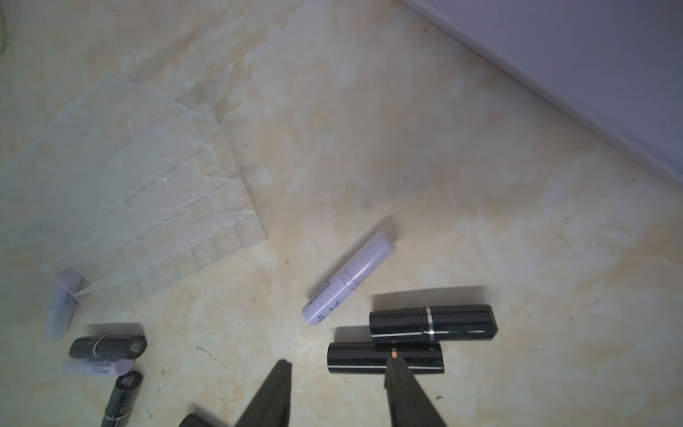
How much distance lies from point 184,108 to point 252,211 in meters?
0.093

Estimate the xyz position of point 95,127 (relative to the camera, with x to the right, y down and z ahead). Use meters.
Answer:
(-0.213, -0.083, 0.210)

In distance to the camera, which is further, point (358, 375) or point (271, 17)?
point (358, 375)

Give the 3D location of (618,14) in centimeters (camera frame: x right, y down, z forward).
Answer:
(13.7, -9.8, 11.8)

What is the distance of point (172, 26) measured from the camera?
7.08 inches

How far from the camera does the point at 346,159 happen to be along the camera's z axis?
0.537 ft

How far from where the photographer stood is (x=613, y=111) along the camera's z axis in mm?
123

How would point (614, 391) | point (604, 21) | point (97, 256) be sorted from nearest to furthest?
point (604, 21) → point (614, 391) → point (97, 256)

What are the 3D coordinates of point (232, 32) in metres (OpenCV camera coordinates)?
(-0.075, -0.129, 0.170)

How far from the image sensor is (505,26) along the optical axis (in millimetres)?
128

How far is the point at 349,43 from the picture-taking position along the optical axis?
0.502ft

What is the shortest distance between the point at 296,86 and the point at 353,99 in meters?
0.041

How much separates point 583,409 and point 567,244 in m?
0.101

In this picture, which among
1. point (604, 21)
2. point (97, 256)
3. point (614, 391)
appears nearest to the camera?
point (604, 21)

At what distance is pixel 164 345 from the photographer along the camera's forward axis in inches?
8.96

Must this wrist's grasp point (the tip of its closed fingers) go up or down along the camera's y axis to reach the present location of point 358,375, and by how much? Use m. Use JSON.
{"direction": "down", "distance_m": 0.056}

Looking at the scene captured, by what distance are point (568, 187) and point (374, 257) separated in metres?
0.117

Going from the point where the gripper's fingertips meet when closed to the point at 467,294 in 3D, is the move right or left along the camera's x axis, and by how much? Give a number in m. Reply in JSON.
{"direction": "right", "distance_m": 0.085}

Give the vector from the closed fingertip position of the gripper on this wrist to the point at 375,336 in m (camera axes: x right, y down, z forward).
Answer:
(0.024, 0.017, 0.065)

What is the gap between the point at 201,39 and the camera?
0.577ft

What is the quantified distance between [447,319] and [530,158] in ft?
0.333

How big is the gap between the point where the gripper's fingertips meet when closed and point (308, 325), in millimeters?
99

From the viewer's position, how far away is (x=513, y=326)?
15.4 centimetres

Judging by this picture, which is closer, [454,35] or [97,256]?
[454,35]

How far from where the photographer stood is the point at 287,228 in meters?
0.181

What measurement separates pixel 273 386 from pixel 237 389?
0.177 metres
